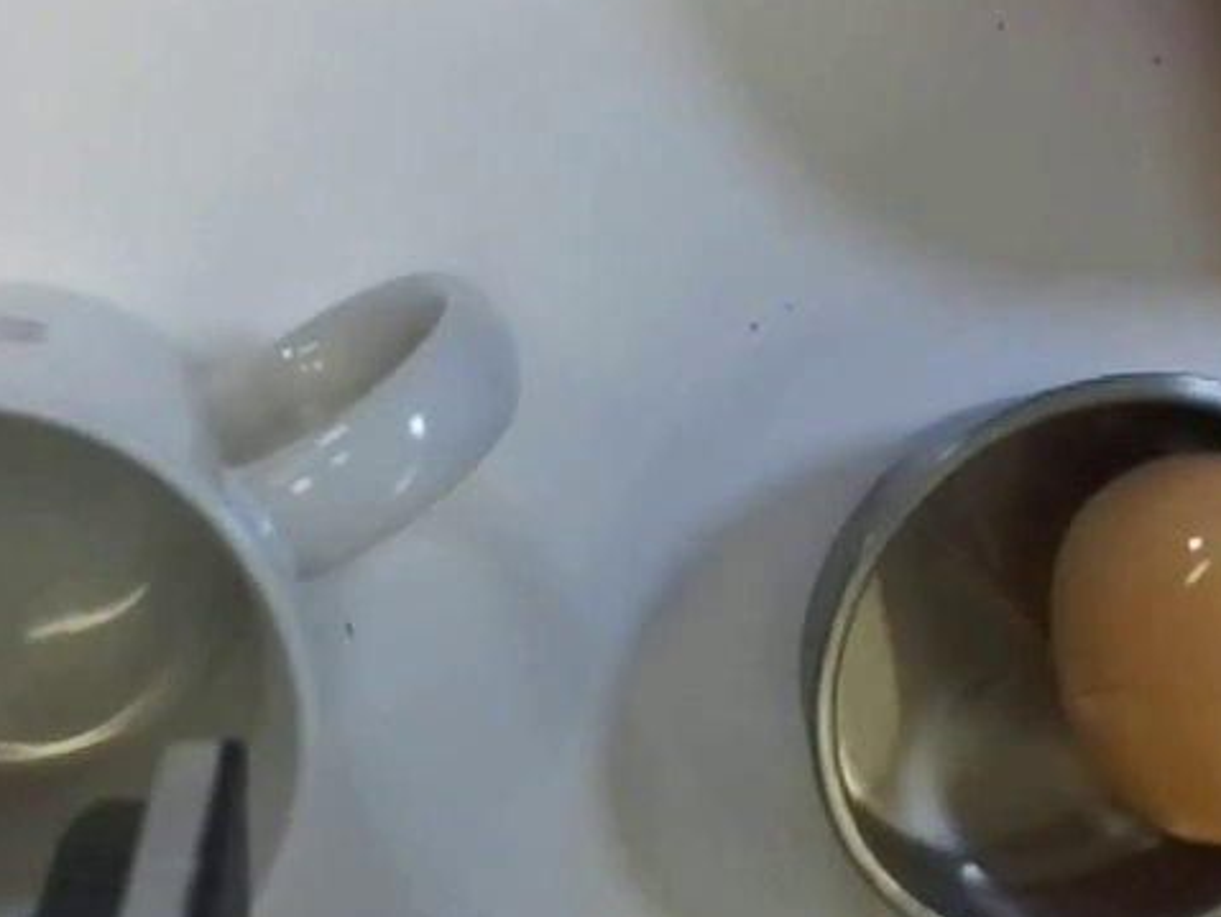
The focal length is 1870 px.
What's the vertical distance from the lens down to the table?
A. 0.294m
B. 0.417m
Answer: A
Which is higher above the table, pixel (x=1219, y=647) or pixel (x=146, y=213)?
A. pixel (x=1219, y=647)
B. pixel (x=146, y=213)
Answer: A
